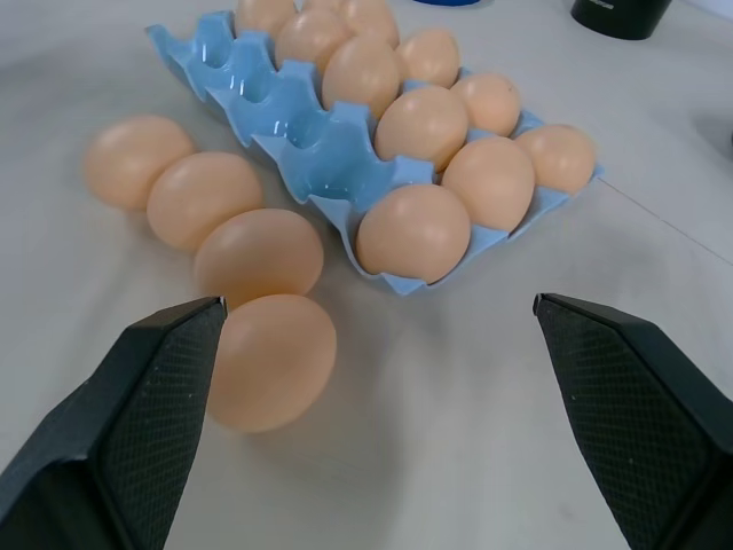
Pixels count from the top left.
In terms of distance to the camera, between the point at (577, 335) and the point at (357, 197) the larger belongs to the point at (357, 197).
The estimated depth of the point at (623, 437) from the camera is 70mm.
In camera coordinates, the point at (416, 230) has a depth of 168mm.
